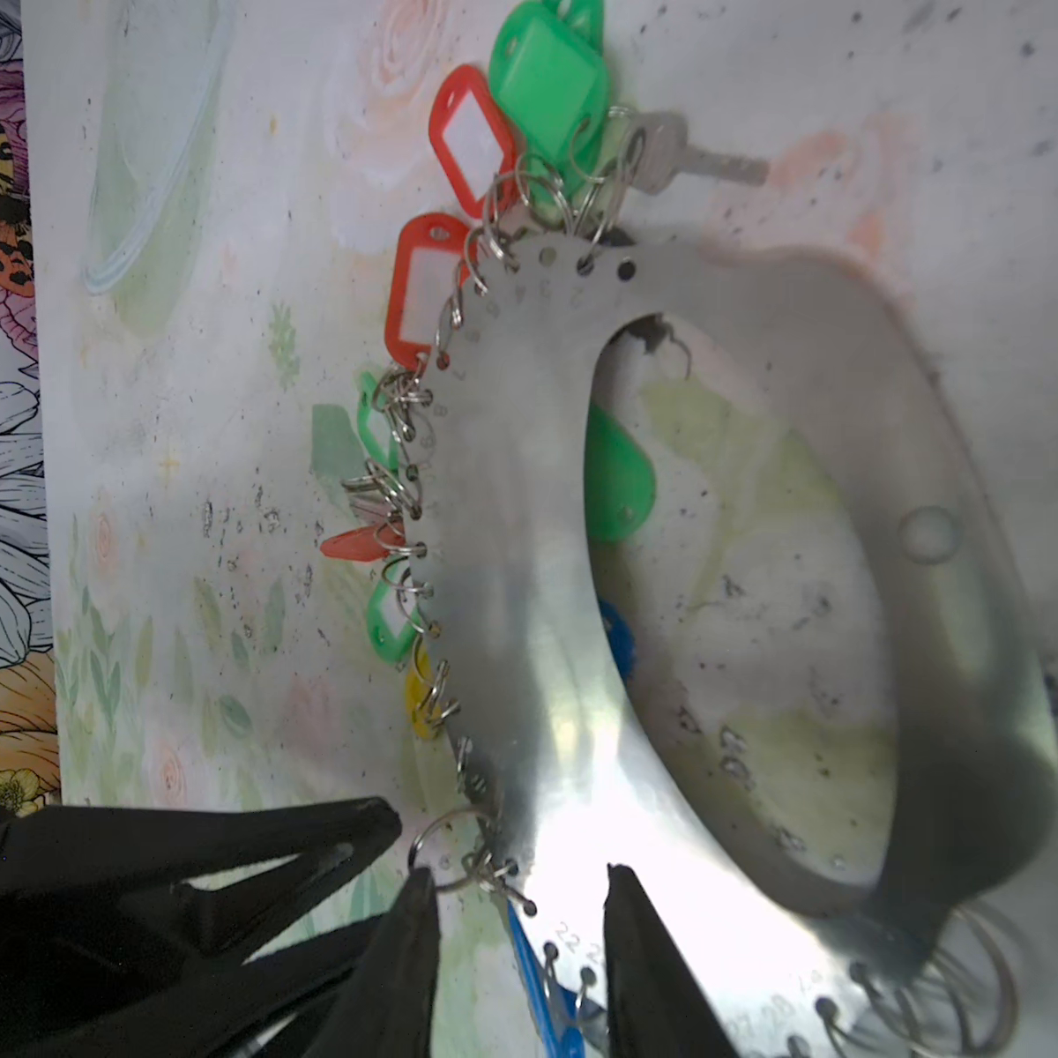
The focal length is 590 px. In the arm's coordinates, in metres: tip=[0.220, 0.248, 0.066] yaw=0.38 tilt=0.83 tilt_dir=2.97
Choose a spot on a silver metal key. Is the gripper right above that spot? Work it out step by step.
Silver metal key: at (667, 156)
Spot straight below the gripper: (653, 799)
Gap right in the image ≈ -0.005 m (as if seen from straight overhead; perspective puts the point's pixel right of the landing spot)
Gap up in the image ≈ 0.130 m
Image right, in the arm's axes = (cos(yaw), sin(yaw)) = (cos(0.38), sin(0.38)) = (0.929, 0.371)
Image up, in the arm's axes = (-sin(yaw), cos(yaw)) = (-0.371, 0.929)
Move = gap right · image right + gap up · image up = -0.005 · (0.929, 0.371) + 0.130 · (-0.371, 0.929) = (-0.053, 0.119) m
Target = tip + move = (0.220, 0.248) + (-0.053, 0.119) = (0.167, 0.367) m
Distance to move = √((-0.053)² + 0.119²) = 0.130 m
Lined up (within 0.02 m)? 0.130 ≥ 0.02, so no
